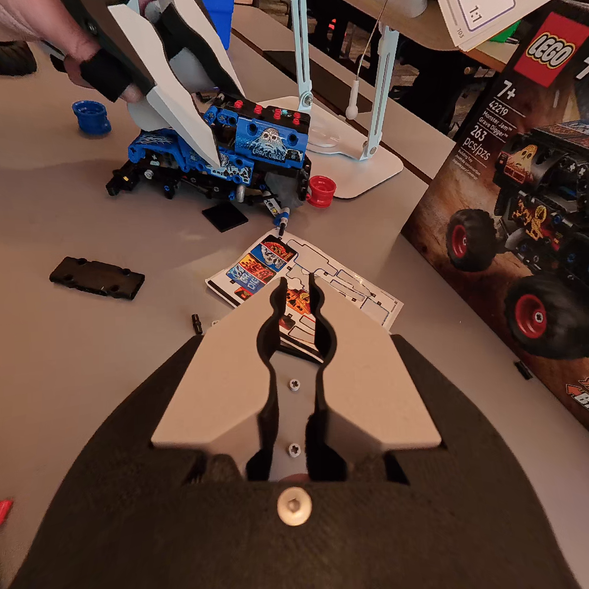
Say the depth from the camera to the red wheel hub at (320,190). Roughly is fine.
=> approximately 315 millimetres
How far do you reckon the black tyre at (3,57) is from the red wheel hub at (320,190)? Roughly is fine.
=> approximately 394 millimetres
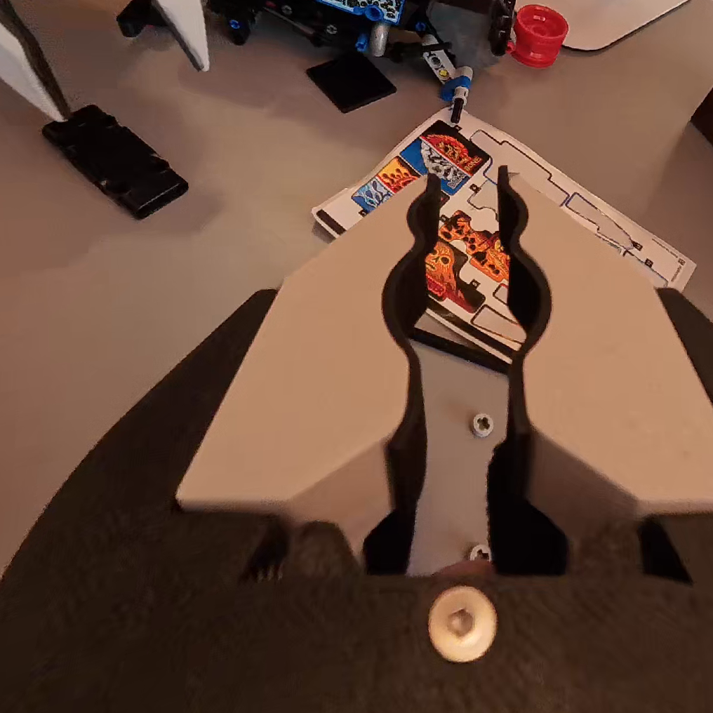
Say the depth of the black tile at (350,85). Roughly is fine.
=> approximately 266 millimetres
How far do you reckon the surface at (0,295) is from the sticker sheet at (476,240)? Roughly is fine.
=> approximately 173 millimetres
